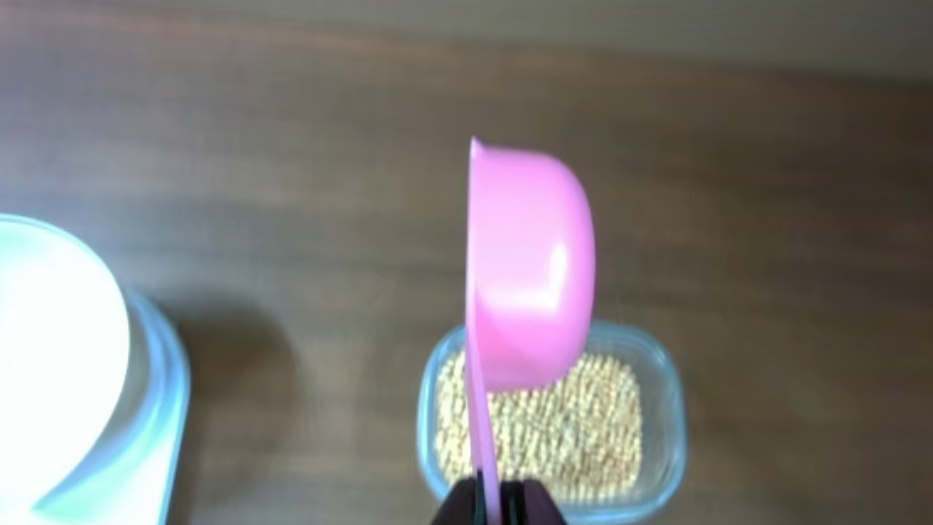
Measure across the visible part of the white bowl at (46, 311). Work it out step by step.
True span ≈ 14.2 cm
Edges: (48, 225), (48, 490)
Span in pixels = 490 − 225 = 265 px
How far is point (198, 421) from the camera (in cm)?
37.5
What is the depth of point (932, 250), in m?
0.481
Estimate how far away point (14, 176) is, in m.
0.419
